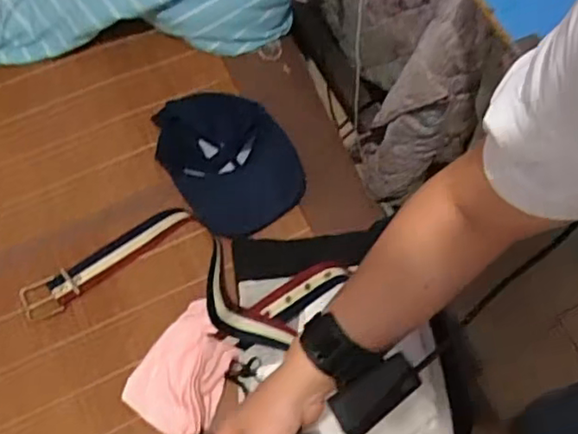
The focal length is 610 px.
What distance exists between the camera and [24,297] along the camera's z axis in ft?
2.72

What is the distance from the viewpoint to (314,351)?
48.5 cm

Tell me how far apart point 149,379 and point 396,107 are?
52.1 centimetres

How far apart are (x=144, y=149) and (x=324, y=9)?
1.726 feet

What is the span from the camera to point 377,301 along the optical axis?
471 mm

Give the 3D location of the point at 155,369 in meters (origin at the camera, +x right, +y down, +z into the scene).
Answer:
(-0.167, 0.191, 0.784)

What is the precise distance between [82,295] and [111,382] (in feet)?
0.40

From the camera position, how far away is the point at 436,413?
0.69 meters

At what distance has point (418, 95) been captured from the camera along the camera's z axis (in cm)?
85.9

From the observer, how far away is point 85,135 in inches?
36.54

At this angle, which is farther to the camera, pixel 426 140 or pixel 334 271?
pixel 426 140

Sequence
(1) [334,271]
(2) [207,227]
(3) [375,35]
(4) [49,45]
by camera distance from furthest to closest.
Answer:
(3) [375,35] → (4) [49,45] → (2) [207,227] → (1) [334,271]

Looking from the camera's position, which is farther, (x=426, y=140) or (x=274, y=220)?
(x=426, y=140)

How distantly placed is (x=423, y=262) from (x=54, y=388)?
54.6cm

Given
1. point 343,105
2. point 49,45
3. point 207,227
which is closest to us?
point 207,227

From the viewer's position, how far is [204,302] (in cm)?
80.9

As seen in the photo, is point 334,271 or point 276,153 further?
point 276,153

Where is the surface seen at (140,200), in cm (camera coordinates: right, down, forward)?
(-20.7, -2.4, 86.5)

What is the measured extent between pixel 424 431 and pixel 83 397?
0.42 m

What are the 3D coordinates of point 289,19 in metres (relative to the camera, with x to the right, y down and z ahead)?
(0.002, -0.324, 0.997)

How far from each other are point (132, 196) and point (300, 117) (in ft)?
1.19

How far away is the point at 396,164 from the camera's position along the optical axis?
1.07 m

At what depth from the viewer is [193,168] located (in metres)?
0.86
